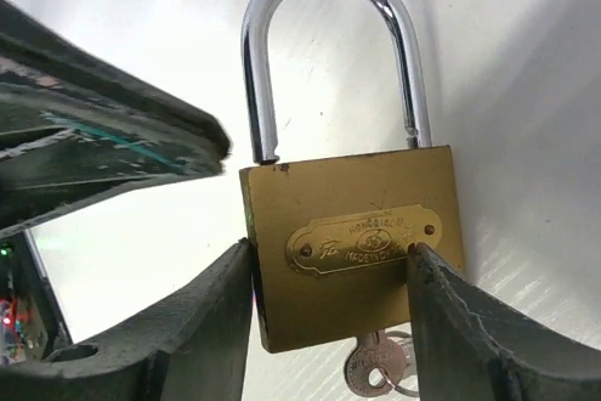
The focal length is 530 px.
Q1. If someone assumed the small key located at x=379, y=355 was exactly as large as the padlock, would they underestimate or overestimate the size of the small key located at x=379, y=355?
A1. overestimate

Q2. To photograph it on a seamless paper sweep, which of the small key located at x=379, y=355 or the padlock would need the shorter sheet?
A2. the small key

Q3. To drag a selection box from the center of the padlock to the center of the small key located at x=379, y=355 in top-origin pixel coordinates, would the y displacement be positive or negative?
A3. positive

